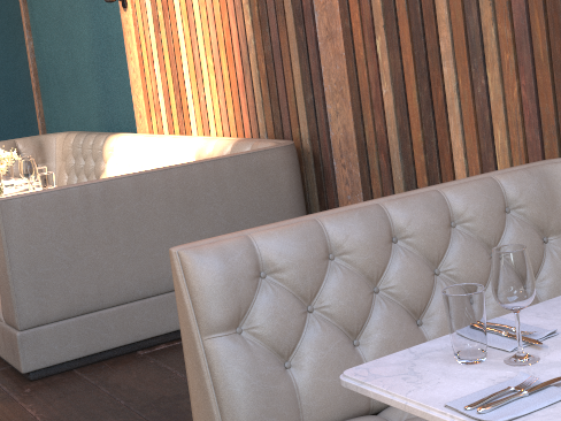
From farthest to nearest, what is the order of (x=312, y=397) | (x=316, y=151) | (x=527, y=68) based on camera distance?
(x=316, y=151), (x=527, y=68), (x=312, y=397)

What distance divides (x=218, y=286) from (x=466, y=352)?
2.96 feet

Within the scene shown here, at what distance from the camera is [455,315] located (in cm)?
217

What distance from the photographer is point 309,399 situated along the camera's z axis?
2.96 meters

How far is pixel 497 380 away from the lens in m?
2.08

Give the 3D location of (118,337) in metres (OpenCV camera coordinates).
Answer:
(-0.77, 0.60, 4.97)

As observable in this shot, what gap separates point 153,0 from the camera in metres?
7.02

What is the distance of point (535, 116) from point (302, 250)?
1457mm

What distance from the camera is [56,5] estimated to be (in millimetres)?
9025

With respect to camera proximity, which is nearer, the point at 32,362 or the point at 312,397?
the point at 312,397

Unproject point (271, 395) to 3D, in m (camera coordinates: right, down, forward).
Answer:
(-0.02, 0.51, 2.89)

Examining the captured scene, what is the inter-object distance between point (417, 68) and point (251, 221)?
1.25m

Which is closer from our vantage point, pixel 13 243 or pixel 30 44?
pixel 13 243

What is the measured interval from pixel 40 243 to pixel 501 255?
121 inches

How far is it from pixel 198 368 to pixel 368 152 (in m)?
2.38

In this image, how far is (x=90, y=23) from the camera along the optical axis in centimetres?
838

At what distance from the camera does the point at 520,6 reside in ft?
13.0

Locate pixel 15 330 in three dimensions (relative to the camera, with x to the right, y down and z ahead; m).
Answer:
(-1.21, 0.54, 4.77)

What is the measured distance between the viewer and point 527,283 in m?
2.11

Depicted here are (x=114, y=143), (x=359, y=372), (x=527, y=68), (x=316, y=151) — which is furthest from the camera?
(x=114, y=143)

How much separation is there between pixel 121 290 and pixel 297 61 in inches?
61.7

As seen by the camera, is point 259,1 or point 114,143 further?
point 114,143

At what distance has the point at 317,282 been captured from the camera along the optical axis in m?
3.04
